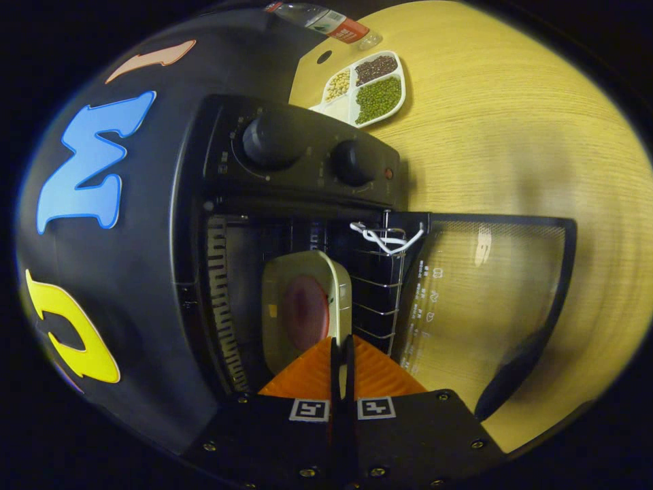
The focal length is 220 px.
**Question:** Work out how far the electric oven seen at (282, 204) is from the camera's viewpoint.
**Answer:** 12.4 centimetres

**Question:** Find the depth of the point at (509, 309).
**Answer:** 12.0 centimetres

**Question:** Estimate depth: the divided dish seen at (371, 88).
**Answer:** 20.2 centimetres

